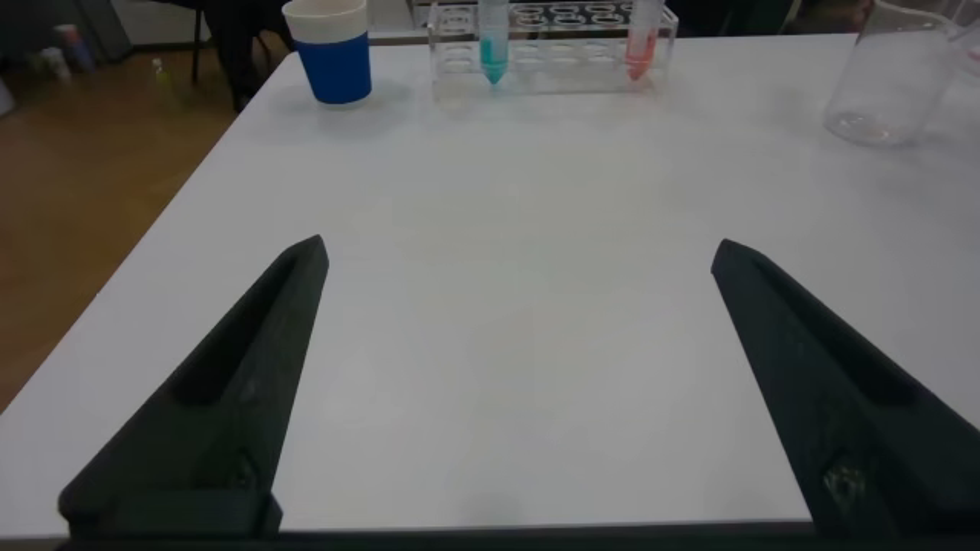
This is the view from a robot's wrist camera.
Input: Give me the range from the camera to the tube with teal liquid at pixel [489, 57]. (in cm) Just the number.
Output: 48.8
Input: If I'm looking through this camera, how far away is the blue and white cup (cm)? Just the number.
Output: 44.2
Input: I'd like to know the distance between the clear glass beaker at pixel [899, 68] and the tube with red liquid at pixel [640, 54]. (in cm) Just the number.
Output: 20.6
